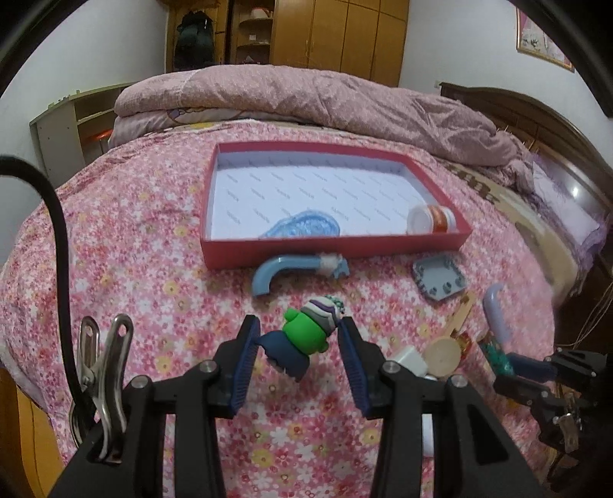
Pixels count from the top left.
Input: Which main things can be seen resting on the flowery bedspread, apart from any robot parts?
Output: A shallow box, a curved blue piece, a scalloped grey-blue piece and other small items
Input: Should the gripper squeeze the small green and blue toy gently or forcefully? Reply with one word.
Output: Gently
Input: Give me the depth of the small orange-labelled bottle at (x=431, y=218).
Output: Its depth is about 0.199 metres.
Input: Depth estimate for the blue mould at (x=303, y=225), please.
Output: It's 0.204 metres away.
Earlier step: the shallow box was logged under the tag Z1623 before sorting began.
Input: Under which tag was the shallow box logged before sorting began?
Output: Tag Z1623
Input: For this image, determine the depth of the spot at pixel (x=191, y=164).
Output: 0.291 metres or so.
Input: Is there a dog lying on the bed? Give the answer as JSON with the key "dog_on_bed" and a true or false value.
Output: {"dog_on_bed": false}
